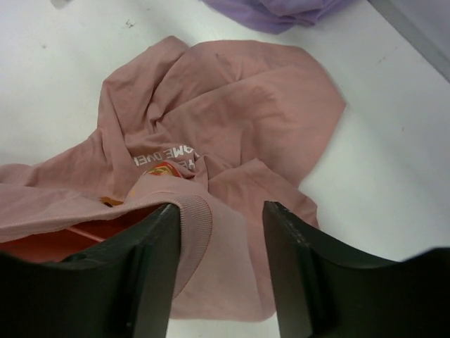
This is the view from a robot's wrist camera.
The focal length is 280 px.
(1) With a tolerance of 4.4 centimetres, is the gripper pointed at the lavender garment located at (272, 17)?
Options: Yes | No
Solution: No
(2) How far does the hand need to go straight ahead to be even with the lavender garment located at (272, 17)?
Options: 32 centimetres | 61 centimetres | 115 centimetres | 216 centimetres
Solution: 32 centimetres
